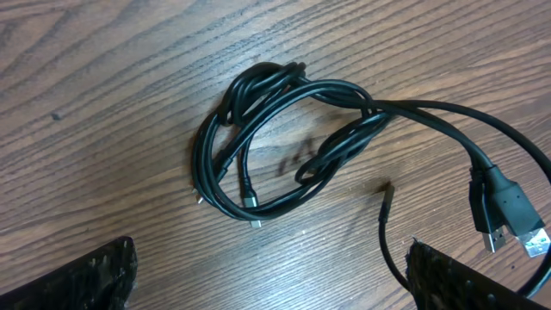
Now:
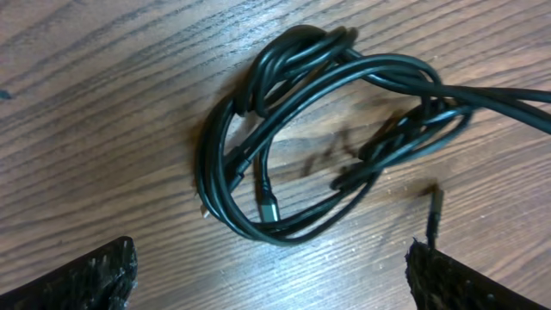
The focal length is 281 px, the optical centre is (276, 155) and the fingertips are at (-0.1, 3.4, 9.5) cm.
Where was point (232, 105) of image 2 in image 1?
[216, 118]
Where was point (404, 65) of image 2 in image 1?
[340, 86]
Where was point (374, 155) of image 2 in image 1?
[323, 151]
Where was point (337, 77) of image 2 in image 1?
[291, 96]
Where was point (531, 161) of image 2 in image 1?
[469, 162]
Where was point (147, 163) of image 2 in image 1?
[155, 166]
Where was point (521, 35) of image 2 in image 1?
[443, 63]
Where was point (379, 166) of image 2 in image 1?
[325, 158]
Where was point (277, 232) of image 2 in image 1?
[257, 211]
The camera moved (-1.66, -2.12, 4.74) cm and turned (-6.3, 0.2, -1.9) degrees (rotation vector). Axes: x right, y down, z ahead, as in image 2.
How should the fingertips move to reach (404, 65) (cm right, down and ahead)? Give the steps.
In image 1: (340, 86)
Lens distortion: small
Corrected for the turn = (340, 86) rotated by (6.3, -0.2, 1.9) degrees = (344, 55)
Parallax in x = 344 − 404 = -60 px
Pixels from centre = 344 − 276 = 68 px
Depth = (focal length × move right − pixels from centre × move ahead) / parallax = (281 × (-1.66) − 68 × 4.74) / (-60) = (-466.46 − 322.32) / (-60) = -788.78 / (-60) = 13.1 cm
Right of the camera = (x − centre x) × depth / focal length = (404 − 276) × 13.1 / 281 = 6.0 cm
Down from the camera = (y − centre y) × depth / focal length = (65 − 155) × 13.1 / 281 = -4.2 cm
From the fingertips = (right, down, depth) − fingertips = (6.0, -4.2, 13.1) − (-0.1, 3.4, 9.5) = (6.1, -7.6, 3.6) cm
Is that point where the fingertips would close? no
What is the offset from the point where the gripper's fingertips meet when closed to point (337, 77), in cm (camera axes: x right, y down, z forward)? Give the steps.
In image 1: (291, 96)
Lens distortion: small
Corrected for the turn = (291, 96) rotated by (6.3, -0.2, 1.9) degrees = (293, 63)
Parallax in x = 293 − 337 = -44 px
Pixels from centre = 293 − 276 = 17 px
Depth = (focal length × move right − pixels from centre × move ahead) / parallax = (281 × (-1.66) − 17 × 4.74) / (-44) = (-466.46 − 80.58) / (-44) = -547.04 / (-44) = 12.4 cm
Right of the camera = (x − centre x) × depth / focal length = (337 − 276) × 12.4 / 281 = 2.7 cm
Down from the camera = (y − centre y) × depth / focal length = (77 − 155) × 12.4 / 281 = -3.4 cm
From the fingertips = (right, down, depth) − fingertips = (2.7, -3.4, 12.4) − (-0.1, 3.4, 9.5) = (2.8, -6.8, 2.9) cm
Is that point where the fingertips would close? no
